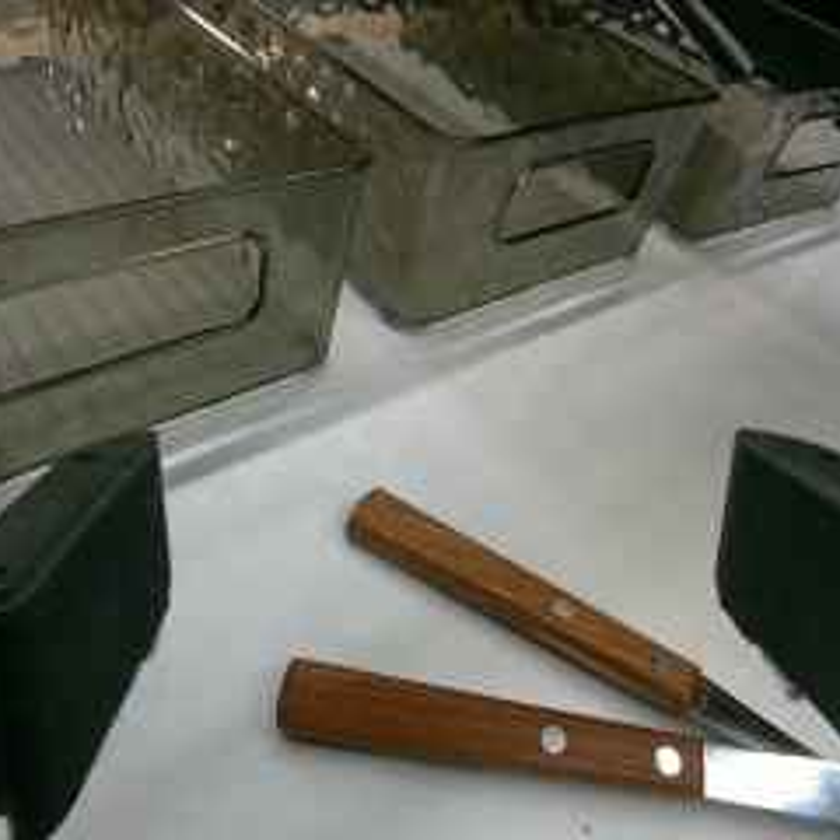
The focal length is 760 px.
Query: How wide should I open the fingers to get around the knife handle at (393, 530)?
Result: 15 mm.
Query: Please tell me how long the knife handle at (393, 530) is.
Result: 98 mm.
